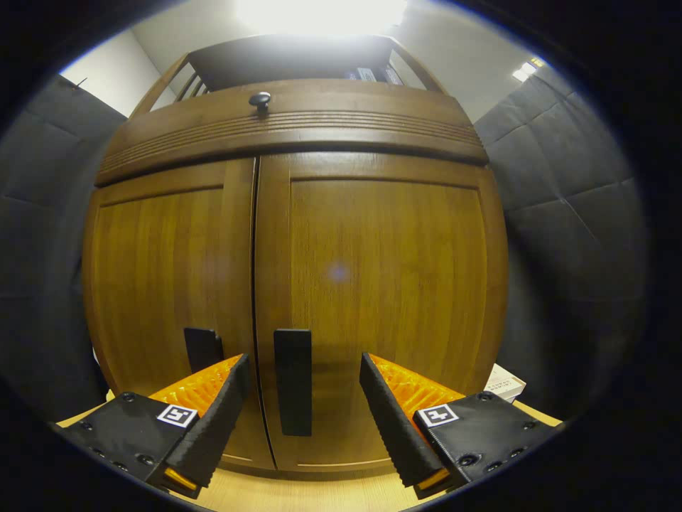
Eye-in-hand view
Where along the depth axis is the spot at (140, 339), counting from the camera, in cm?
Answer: 17.1 cm, roughly.
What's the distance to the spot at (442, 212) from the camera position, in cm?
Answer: That's 21.2 cm.
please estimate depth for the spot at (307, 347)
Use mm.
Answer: 171 mm.
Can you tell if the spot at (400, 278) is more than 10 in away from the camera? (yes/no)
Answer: No.
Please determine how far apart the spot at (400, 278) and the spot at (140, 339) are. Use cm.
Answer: Roughly 30.0 cm.
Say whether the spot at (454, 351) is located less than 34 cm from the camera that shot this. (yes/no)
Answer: Yes.
